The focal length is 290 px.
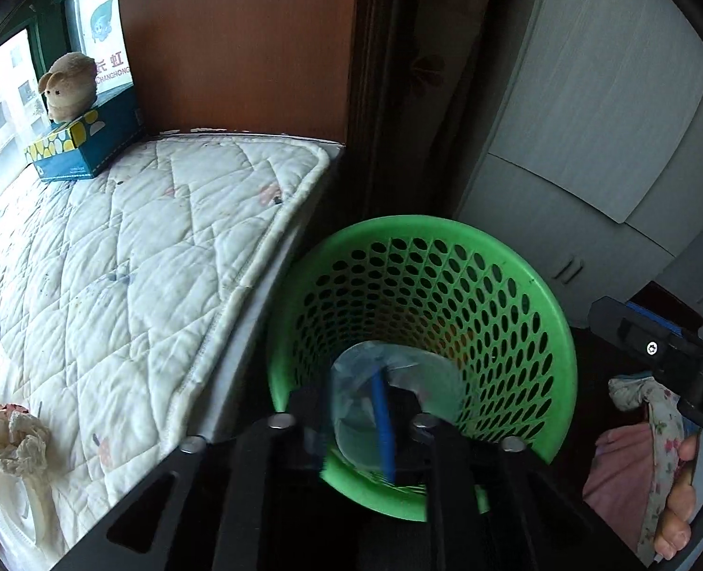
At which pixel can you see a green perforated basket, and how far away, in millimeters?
(514,303), 279 millimeters

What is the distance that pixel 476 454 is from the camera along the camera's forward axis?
0.068m

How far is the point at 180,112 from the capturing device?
273 mm

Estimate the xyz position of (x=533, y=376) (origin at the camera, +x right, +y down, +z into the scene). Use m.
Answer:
(0.190, 0.093, 0.249)

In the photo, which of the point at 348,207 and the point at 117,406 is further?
the point at 348,207

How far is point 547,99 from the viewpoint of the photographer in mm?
315

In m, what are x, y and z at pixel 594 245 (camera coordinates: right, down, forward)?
(0.584, -0.100, 0.509)

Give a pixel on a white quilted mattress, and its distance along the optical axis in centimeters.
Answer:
(138, 256), 18.8 centimeters

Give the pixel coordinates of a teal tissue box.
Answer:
(81, 148)

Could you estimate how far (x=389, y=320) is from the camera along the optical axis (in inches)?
15.87

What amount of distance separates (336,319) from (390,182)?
18.94 inches

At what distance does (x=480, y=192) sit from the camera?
52.3 cm

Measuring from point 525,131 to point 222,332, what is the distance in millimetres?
527

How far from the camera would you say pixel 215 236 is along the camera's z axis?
7.89 inches

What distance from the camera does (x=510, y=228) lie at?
571mm

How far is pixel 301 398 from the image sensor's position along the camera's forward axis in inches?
3.62

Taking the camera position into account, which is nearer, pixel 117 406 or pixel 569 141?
pixel 117 406

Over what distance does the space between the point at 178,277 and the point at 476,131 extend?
1.796ft

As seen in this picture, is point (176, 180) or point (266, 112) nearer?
point (176, 180)

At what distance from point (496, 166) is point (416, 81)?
0.222 metres
